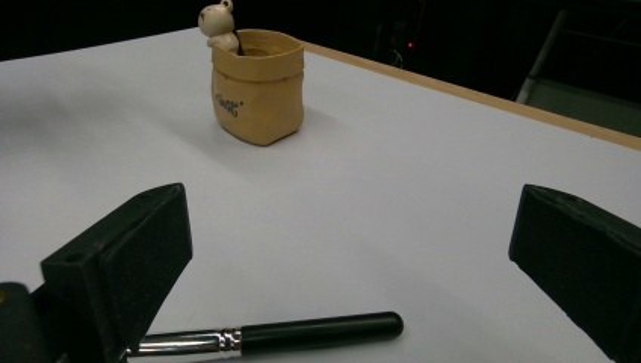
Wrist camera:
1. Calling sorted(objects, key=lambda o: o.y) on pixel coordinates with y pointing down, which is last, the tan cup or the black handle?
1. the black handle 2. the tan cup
1
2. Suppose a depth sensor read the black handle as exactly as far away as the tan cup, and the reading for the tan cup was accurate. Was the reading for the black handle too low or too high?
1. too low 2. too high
2
